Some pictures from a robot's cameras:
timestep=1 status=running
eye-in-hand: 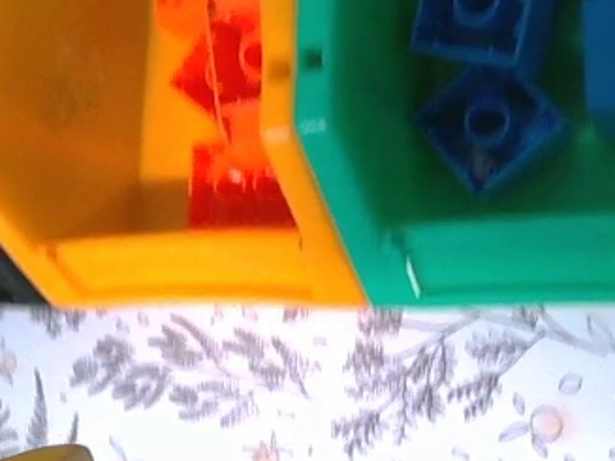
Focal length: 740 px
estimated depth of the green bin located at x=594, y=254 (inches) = 6.8
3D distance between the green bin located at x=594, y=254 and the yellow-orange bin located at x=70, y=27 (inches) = 7.6
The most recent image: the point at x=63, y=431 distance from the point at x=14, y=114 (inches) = 5.2
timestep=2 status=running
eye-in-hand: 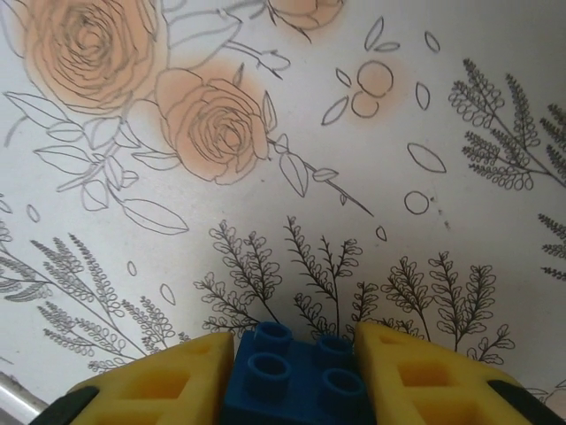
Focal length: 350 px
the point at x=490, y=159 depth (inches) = 3.3
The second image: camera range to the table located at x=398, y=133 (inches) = 3.3
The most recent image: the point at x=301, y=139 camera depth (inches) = 3.5
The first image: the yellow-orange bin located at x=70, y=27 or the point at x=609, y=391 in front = point at x=609, y=391
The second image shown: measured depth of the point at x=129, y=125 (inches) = 3.7
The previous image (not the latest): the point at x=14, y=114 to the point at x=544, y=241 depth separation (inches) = 2.5
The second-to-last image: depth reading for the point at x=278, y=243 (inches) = 8.3
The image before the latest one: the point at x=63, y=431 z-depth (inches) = 11.8
